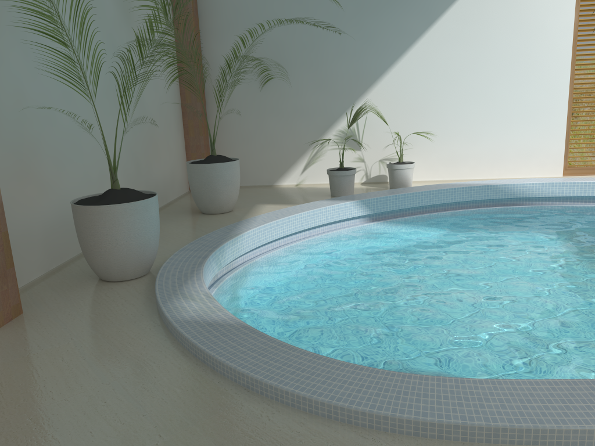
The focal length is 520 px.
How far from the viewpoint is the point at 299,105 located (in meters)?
7.92

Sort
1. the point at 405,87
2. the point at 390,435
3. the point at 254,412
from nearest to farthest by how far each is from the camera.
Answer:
the point at 390,435, the point at 254,412, the point at 405,87

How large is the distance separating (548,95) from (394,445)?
696 cm

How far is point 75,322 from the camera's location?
10.9ft

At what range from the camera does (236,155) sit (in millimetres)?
8209

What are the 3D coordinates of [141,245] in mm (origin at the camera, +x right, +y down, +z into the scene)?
(-1210, 178, 3997)

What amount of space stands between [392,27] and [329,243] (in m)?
3.66

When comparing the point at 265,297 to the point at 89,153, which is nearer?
the point at 265,297

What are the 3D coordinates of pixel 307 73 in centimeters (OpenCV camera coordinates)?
(15, -227, 780)

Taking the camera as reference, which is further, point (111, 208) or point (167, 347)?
point (111, 208)

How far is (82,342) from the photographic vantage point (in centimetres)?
304

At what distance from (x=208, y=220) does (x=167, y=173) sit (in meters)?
1.48

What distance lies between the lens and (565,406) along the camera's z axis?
2086mm

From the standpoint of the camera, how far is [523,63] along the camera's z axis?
7451 millimetres

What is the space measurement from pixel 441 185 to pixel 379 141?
50.8 inches

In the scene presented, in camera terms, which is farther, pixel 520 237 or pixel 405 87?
pixel 405 87

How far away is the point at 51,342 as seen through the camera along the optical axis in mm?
3062

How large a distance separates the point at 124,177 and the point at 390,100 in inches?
161

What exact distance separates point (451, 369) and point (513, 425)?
42.5 inches

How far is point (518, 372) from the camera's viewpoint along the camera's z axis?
2.98 meters

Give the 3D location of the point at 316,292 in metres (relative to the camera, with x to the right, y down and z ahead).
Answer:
(0.16, 0.59, 4.36)

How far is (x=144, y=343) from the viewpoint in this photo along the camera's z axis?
9.83ft

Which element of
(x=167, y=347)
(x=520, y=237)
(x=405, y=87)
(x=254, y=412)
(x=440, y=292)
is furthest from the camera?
(x=405, y=87)
